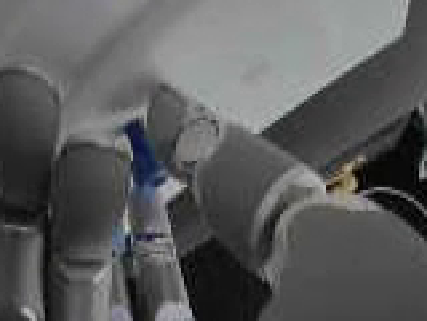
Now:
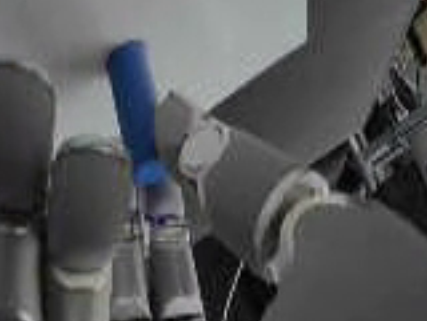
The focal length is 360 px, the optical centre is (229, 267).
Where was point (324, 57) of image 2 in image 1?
[412, 49]
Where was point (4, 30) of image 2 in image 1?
[146, 63]
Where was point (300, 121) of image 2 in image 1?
[380, 98]
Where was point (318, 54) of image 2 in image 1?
[408, 47]
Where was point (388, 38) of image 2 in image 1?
out of view
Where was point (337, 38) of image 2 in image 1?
out of view
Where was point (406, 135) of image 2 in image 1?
out of view
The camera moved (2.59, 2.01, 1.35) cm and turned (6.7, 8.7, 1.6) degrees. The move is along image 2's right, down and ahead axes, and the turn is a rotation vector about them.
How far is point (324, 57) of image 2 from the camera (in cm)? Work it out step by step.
Match in image 1: (412, 49)
Lens distortion: too large to triangulate
Estimated depth ≈ 25.7 cm
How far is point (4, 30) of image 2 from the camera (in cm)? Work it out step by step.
Match in image 1: (146, 63)
Lens distortion: too large to triangulate
Estimated depth ≈ 8.6 cm
